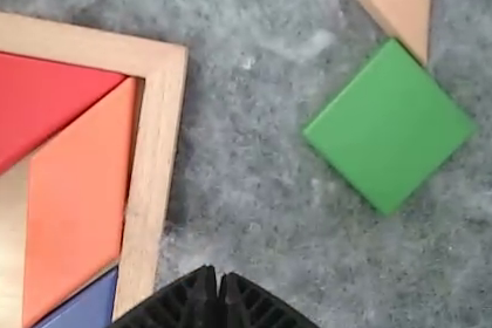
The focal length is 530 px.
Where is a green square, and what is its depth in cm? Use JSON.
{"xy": [393, 125], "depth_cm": 14.9}
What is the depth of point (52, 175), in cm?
14.5
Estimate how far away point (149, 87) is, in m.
0.14
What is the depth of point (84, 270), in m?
0.15
